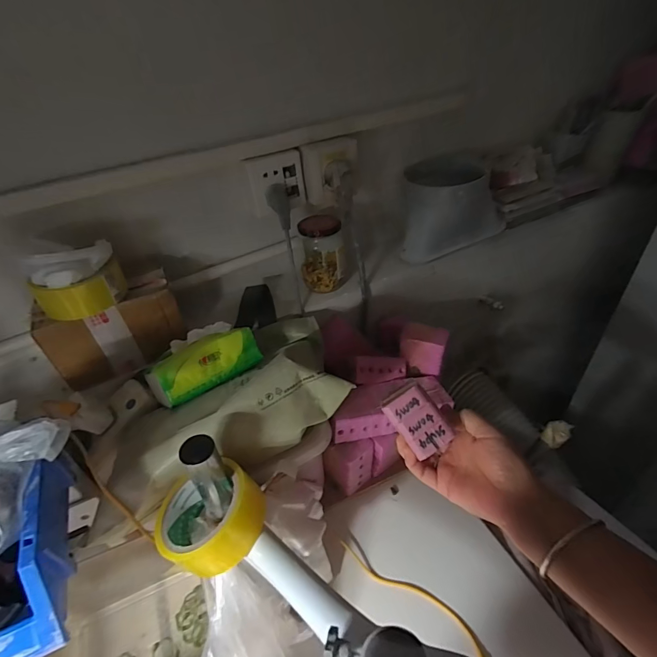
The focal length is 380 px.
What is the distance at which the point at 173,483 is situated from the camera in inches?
15.78

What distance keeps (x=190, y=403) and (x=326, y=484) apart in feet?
0.877

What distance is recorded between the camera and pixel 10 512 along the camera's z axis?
29.1cm

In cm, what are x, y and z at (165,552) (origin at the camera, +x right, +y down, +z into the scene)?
(-14.6, 20.1, 34.1)

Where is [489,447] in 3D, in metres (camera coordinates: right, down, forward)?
(0.150, 0.111, 0.354)

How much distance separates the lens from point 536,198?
0.790 metres

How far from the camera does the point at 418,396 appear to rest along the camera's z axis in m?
0.371

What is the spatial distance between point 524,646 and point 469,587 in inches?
3.24

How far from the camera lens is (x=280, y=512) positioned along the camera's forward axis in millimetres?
424

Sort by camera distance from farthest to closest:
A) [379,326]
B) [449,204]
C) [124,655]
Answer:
[379,326]
[449,204]
[124,655]

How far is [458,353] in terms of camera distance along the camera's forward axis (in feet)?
3.089

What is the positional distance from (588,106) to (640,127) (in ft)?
0.438

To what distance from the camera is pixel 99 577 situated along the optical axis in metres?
0.462

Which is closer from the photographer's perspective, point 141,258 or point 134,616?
point 134,616

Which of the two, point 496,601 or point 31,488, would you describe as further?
point 496,601

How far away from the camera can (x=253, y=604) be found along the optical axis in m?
0.387

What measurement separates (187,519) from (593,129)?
107.1cm

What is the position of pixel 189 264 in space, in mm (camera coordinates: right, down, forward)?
(-229, -106, 625)

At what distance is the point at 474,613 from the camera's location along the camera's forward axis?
51.0cm

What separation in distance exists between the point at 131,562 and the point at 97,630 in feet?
0.269

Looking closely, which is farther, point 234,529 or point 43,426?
point 234,529

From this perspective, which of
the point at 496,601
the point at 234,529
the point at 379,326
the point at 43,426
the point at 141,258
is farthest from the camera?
the point at 379,326

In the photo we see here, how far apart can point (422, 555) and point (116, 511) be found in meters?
0.414
